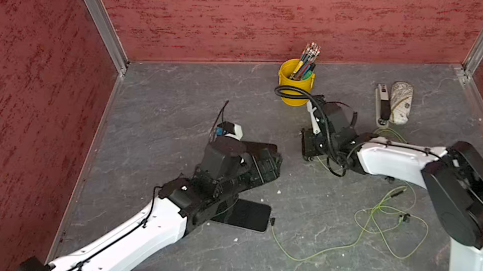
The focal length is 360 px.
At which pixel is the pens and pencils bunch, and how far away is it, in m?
(304, 69), 1.049 m
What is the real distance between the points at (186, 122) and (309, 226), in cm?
47.5
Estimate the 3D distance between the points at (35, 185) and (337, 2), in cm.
90.9
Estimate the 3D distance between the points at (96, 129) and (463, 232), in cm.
103.0
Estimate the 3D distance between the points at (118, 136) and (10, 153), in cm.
30.8
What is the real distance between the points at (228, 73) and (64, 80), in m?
0.48
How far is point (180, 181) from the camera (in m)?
0.61
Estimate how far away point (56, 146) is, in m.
0.92
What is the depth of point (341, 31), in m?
1.16
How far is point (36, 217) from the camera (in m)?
0.84
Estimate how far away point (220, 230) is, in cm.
88.5
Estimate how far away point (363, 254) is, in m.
0.85
